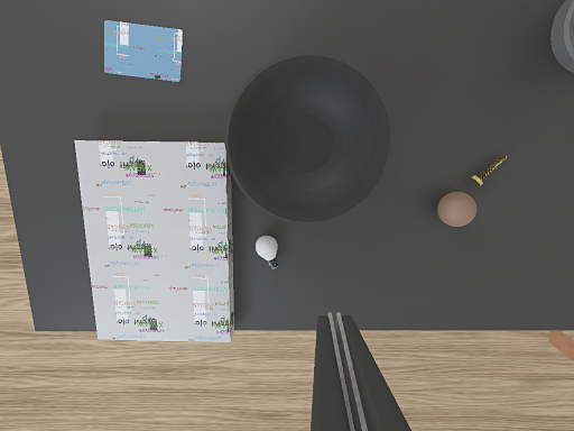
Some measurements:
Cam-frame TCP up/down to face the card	up
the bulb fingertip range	29.6 centimeters
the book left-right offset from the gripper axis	left by 16.2 centimeters
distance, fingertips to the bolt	37.2 centimeters
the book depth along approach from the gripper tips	27.3 centimeters
